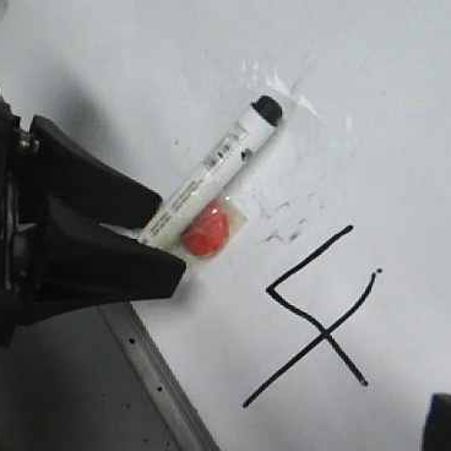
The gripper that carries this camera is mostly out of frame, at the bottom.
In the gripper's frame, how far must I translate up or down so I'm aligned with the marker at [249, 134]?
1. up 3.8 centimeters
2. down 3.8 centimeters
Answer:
1
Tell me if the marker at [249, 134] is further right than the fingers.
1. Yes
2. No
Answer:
1
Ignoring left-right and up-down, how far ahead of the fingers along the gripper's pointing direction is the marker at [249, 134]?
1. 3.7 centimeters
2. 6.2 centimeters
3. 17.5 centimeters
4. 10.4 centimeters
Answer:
3
